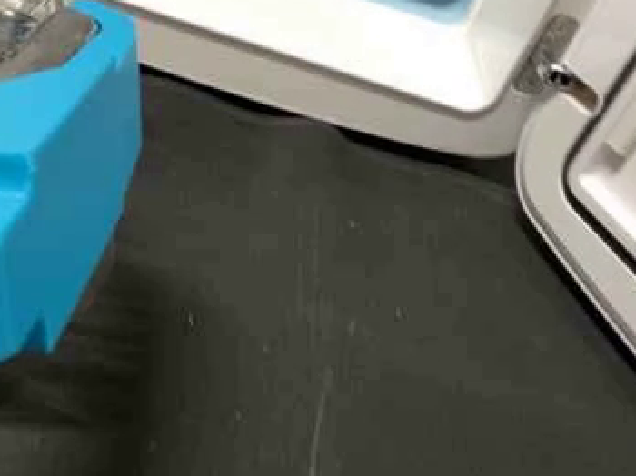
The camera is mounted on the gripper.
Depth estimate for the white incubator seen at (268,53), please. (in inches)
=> 12.4 in
